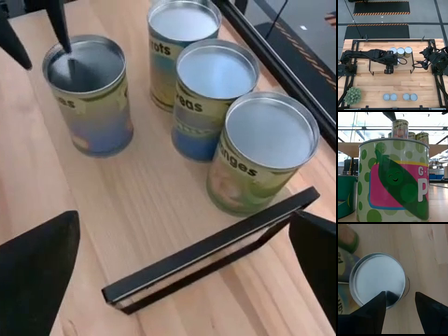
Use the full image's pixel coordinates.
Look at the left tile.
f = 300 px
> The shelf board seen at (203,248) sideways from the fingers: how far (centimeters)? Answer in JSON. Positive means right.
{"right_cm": 2.3}
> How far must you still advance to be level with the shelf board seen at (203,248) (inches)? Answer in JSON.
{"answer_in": 4.3}
